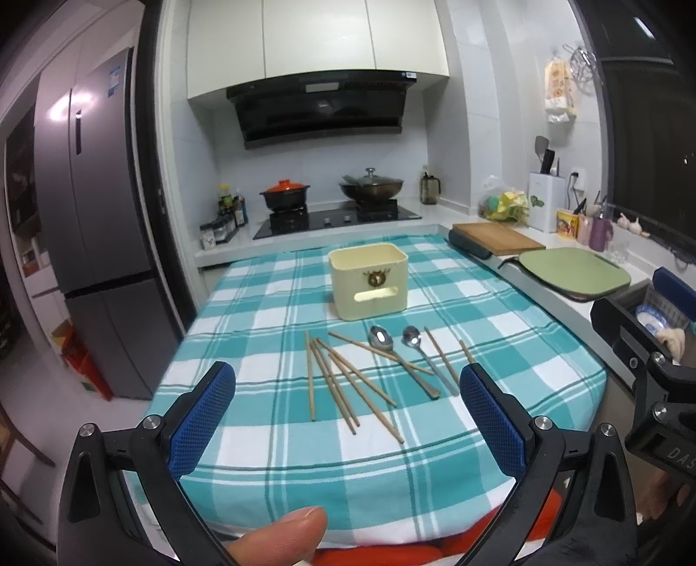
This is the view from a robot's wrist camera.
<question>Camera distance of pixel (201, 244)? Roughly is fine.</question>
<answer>around 1045 mm</answer>
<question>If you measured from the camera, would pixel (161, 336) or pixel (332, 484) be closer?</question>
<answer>pixel (332, 484)</answer>
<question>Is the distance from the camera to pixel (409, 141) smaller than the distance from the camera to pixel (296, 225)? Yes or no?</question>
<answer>no</answer>
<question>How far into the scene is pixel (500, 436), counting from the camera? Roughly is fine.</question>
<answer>around 69 mm</answer>
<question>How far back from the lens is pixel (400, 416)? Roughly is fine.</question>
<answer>around 343 mm</answer>
